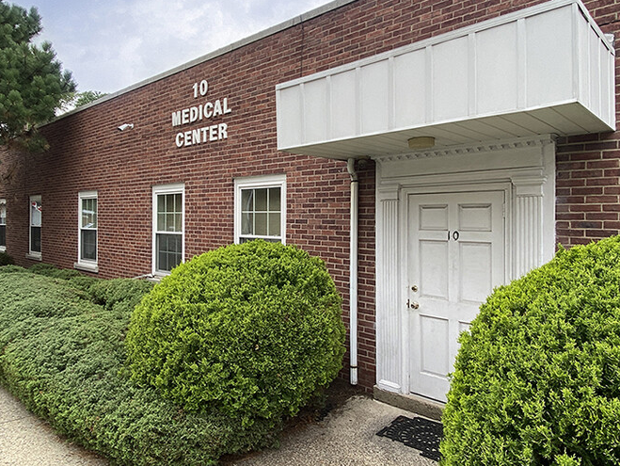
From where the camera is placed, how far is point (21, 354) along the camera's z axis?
191 inches

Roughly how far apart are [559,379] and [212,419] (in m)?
2.57

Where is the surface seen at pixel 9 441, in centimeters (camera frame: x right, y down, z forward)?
(-263, 182, 406)

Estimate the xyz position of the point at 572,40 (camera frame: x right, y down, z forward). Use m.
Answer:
(1.57, -1.16, 2.91)

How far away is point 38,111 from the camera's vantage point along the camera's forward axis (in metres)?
10.6

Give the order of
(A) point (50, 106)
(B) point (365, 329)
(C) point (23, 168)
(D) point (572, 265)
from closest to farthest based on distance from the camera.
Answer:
(D) point (572, 265)
(B) point (365, 329)
(A) point (50, 106)
(C) point (23, 168)

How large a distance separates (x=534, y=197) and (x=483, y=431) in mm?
2640

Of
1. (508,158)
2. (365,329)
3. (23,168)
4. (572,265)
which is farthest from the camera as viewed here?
(23,168)

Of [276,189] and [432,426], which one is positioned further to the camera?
[276,189]

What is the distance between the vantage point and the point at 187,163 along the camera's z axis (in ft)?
25.8

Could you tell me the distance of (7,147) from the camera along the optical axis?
11294 mm

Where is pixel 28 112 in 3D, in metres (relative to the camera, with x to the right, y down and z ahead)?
(-6.15, -2.63, 10.25)

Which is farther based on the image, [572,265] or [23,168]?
[23,168]

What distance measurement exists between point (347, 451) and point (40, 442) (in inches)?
105

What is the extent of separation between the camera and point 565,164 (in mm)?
3981

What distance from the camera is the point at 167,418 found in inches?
138

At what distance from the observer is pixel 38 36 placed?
1139 centimetres

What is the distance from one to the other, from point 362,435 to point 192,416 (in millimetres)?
1608

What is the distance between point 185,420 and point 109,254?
282 inches

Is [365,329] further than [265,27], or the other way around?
[265,27]

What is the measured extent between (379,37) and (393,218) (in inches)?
79.6

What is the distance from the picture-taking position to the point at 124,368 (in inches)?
165

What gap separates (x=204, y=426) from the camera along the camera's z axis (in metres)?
3.52
